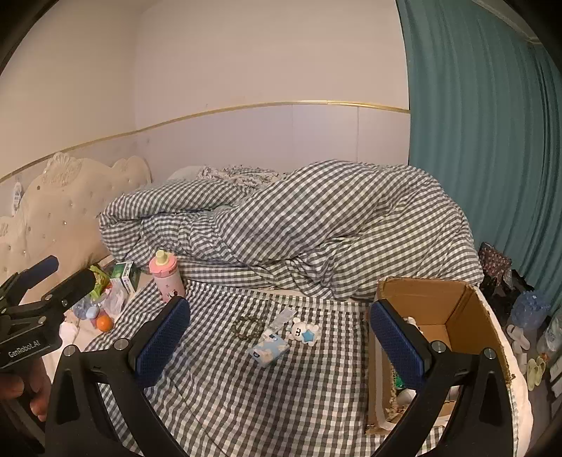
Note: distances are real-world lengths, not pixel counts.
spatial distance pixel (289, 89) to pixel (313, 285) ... 45 in
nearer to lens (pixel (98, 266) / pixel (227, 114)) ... pixel (98, 266)
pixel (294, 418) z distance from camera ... 11 in
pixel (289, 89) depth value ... 43 in
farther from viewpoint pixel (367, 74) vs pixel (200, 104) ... pixel (200, 104)
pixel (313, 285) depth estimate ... 23 in
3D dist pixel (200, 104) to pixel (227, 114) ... 9 in
